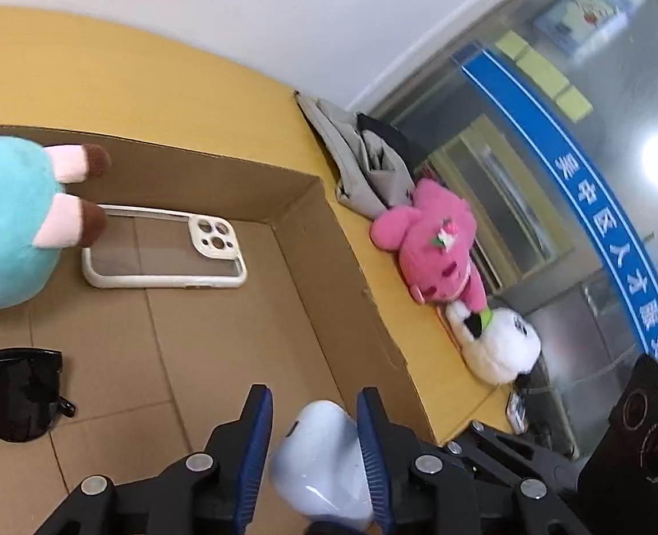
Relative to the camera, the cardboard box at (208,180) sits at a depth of eleven inches.
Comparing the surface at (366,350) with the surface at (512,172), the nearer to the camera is the surface at (366,350).
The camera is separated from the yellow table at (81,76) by twelve inches.
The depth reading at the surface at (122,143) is eight inches.
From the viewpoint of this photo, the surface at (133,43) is seventeen inches away.
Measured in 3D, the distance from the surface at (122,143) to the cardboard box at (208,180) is four inches.
